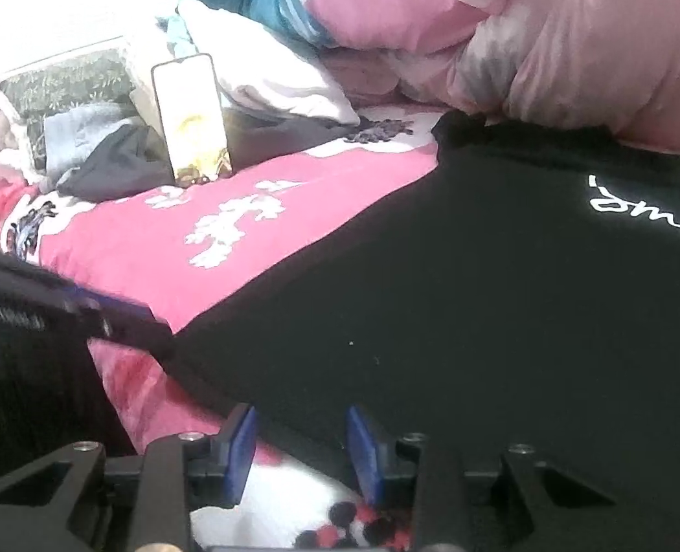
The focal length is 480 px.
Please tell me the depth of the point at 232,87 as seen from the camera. Approx. 21.3in
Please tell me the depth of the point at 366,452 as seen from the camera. Approx. 3.9in
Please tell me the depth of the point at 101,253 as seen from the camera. Approx. 15.5in
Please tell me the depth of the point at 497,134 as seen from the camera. Approx. 21.3in
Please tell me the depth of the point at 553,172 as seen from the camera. Approx. 17.4in
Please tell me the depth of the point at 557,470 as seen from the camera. Approx. 3.1in
